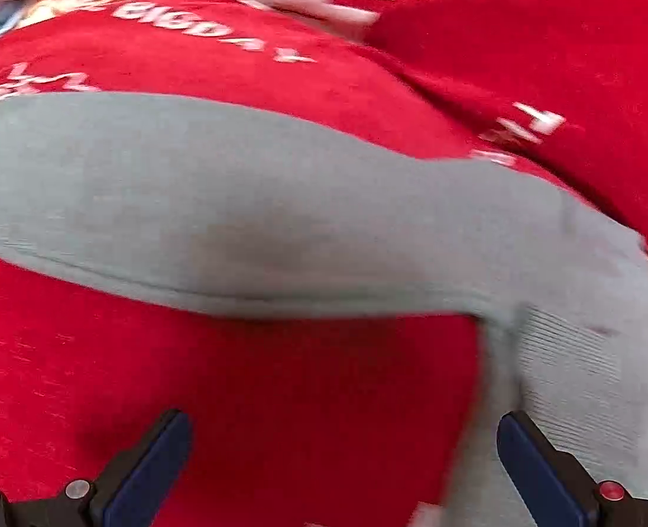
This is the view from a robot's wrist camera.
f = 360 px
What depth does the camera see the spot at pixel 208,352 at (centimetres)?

13 cm

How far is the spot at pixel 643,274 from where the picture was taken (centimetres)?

23 cm

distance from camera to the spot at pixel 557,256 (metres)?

0.20 m

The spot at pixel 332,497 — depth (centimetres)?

11 cm

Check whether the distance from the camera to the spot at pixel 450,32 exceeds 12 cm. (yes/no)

yes

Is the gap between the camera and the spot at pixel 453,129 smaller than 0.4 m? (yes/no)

yes

